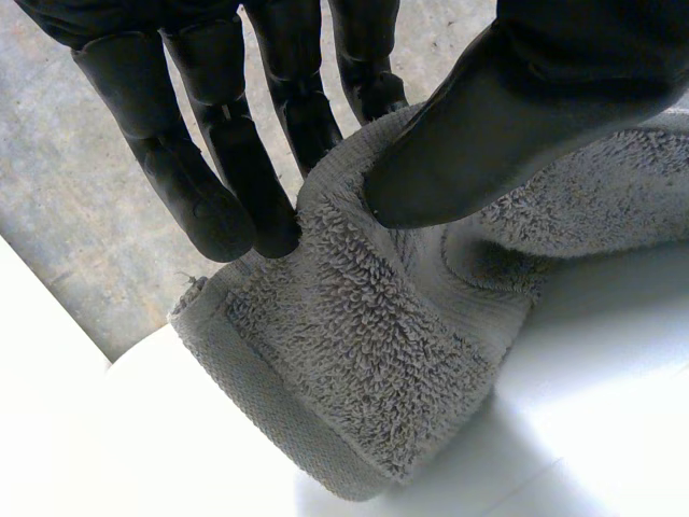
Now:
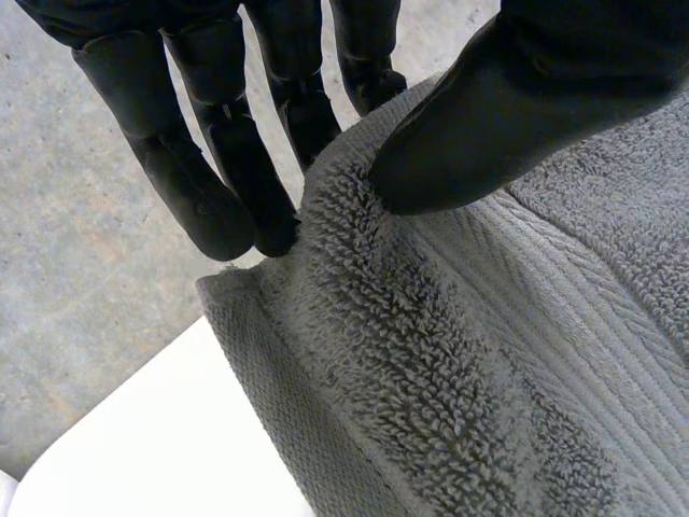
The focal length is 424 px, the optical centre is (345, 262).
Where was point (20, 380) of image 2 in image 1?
[123, 283]
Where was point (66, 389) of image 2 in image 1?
[155, 298]
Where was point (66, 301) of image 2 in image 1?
[164, 222]
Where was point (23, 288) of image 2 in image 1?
[133, 205]
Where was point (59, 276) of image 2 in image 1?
[162, 200]
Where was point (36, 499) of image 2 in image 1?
[121, 377]
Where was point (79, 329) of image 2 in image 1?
[171, 248]
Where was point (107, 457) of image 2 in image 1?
[175, 357]
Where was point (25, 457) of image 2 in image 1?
[119, 346]
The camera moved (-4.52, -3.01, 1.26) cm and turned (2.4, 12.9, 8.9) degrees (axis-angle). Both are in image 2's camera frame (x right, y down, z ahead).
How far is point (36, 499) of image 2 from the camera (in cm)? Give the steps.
Match in image 1: (121, 377)
Lens distortion: small
With the camera's turn undone = (121, 377) rotated by (-2.4, -12.9, -8.9) degrees = (3, 464)
Disparity in y = 464 − 499 = -35 px
Pixels from centre = 464 − 262 = 202 px
Depth = (focal length × move down − pixels from centre × move ahead) / disparity = (424 × (-3.01) − 202 × 1.26) / (-35) = (-1276.24 − 254.52) / (-35) = -1530.76 / (-35) = 43.7 cm
